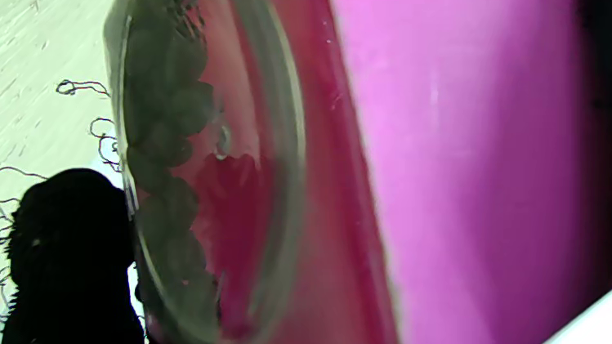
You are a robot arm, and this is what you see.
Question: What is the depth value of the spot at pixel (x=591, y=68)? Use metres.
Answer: Depth: 0.069 metres.

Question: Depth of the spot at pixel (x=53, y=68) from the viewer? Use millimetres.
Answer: Maybe 356 millimetres.

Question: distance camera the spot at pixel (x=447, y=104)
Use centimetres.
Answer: It's roughly 6.1 centimetres from the lens.

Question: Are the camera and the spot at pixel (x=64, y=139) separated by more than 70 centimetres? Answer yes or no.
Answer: No

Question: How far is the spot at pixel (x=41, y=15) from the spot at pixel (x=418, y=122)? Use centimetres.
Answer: 32.3 centimetres or so.

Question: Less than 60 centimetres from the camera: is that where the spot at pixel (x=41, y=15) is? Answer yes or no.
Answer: Yes

